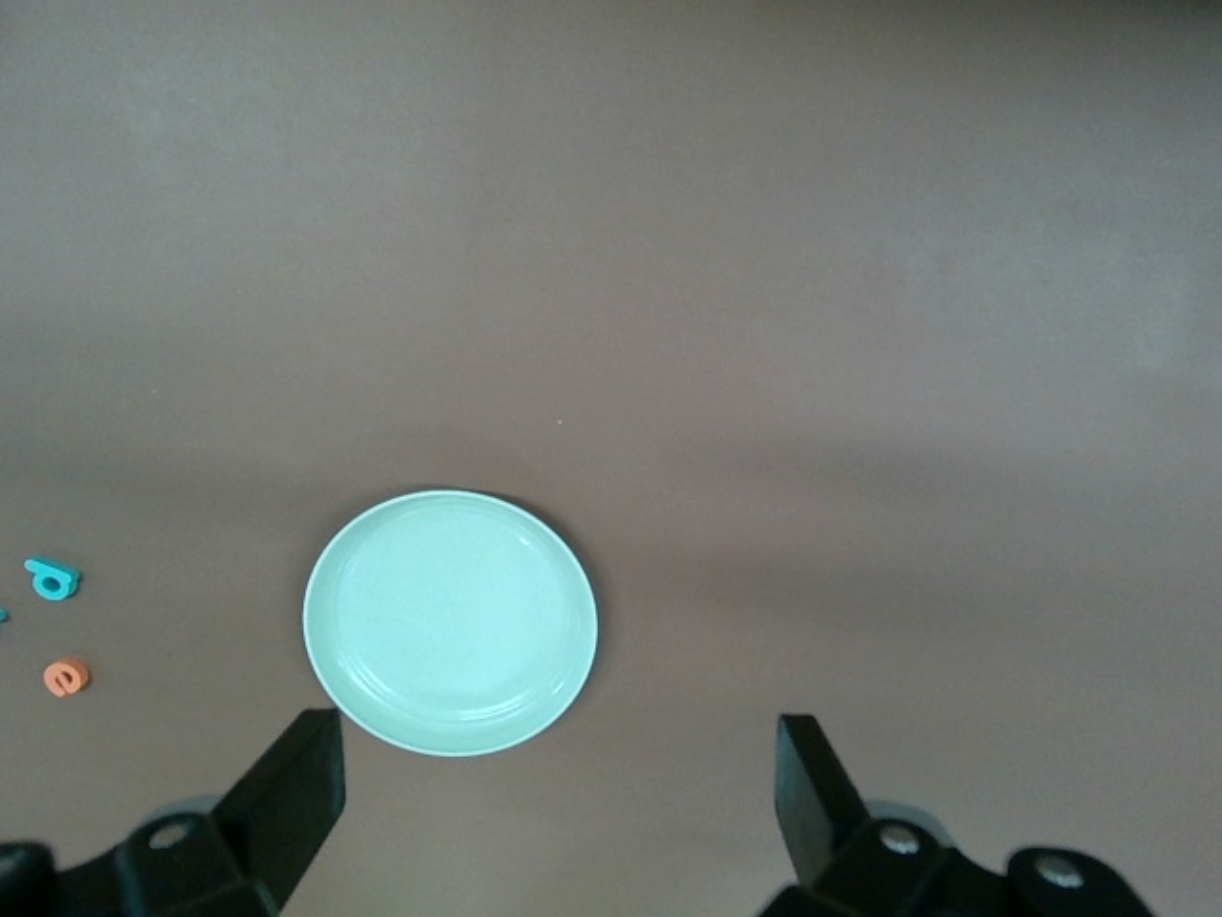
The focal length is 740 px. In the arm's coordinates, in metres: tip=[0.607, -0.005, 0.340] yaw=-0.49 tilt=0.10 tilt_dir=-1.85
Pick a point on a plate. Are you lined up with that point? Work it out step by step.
Plate: pixel (451, 621)
Where the gripper would land: (582, 441)
Gap right in the picture ~ -0.095 m
Gap up in the picture ~ -0.129 m
Picture right, in the arm's axes = (cos(yaw), sin(yaw)) = (cos(-0.49), sin(-0.49)) = (0.882, -0.471)
Picture up, in the arm's axes = (-sin(yaw), cos(yaw)) = (0.471, 0.882)
Move = gap right * picture right + gap up * picture up = -0.095 * (0.882, -0.471) + (-0.129) * (0.471, 0.882) = (-0.145, -0.069) m
Target = tip + move = (0.607, -0.005) + (-0.145, -0.069) = (0.462, -0.074) m
Distance to move = sqrt((-0.145)**2 + (-0.069)**2) = 0.161 m
Lined up (within 0.02 m)? 0.161 >= 0.02, so no
